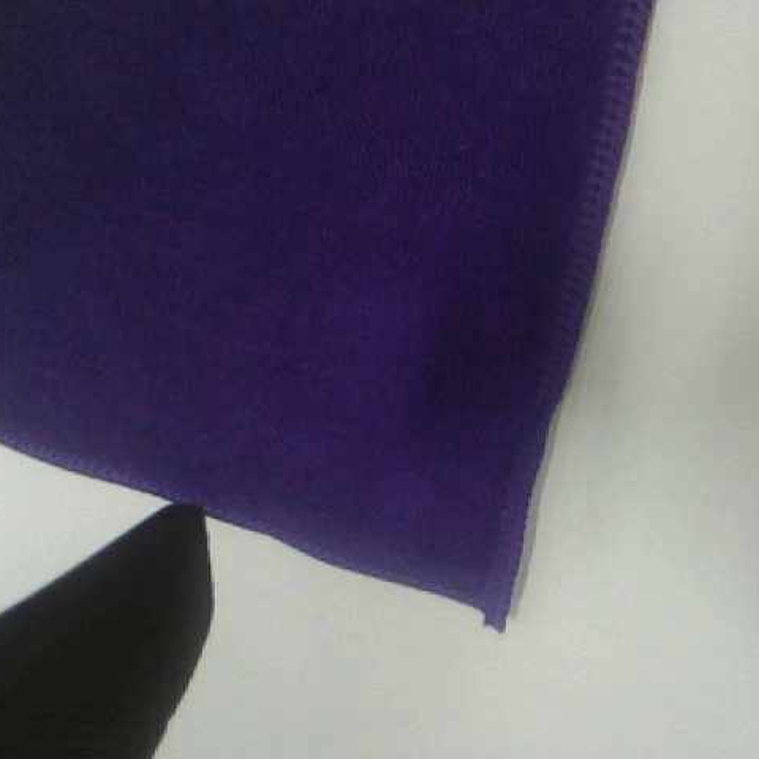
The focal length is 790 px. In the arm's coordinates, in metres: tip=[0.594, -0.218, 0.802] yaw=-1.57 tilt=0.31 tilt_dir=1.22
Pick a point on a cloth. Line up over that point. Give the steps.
Cloth: at (290, 233)
Where the gripper would land: (552, 434)
Offset right in the image: about -0.060 m
Offset up in the image: about 0.041 m
Image right, in the arm's axes = (cos(yaw), sin(yaw)) = (cos(-1.57), sin(-1.57)) = (0.001, -1.000)
Image up, in the arm's axes = (-sin(yaw), cos(yaw)) = (1.000, 0.001)
Move = offset right * image right + offset up * image up = -0.060 * (0.001, -1.000) + 0.041 * (1.000, 0.001) = (0.041, 0.060) m
Goal = tip + move = (0.594, -0.218) + (0.041, 0.060) = (0.635, -0.158) m
Distance to move = sqrt(0.041^2 + 0.060^2) = 0.073 m
Lined up already (within 0.02 m)? 0.073 >= 0.02, so no
